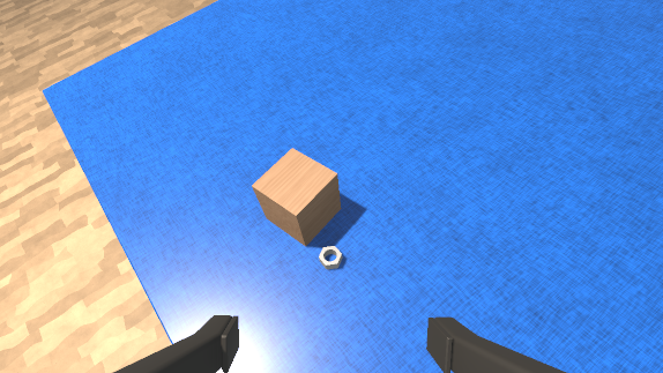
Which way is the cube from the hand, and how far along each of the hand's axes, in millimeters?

19 mm left; 52 mm up; 172 mm forward

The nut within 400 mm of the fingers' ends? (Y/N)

Y

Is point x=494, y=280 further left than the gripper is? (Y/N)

N

